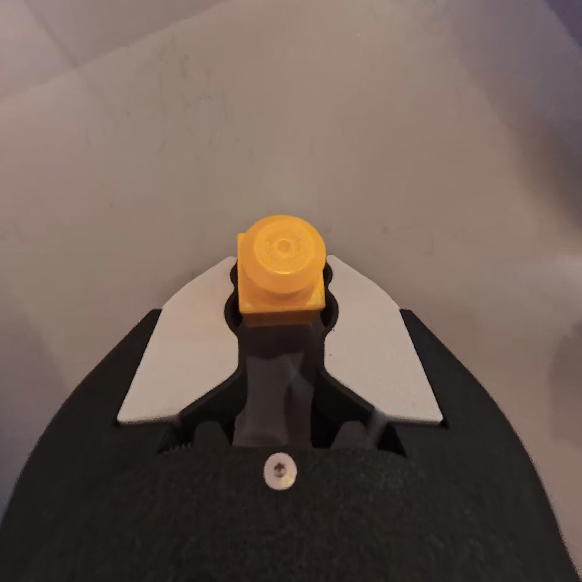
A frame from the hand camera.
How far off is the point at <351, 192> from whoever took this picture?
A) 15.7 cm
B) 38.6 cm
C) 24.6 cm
A) 15.7 cm
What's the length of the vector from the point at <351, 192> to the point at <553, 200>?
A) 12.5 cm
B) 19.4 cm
A) 12.5 cm
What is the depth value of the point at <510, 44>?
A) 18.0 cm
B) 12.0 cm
A) 18.0 cm
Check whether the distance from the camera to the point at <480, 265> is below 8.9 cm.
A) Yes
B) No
B) No
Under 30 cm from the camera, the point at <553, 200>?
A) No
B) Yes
B) Yes
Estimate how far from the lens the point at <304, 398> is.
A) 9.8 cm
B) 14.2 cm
B) 14.2 cm
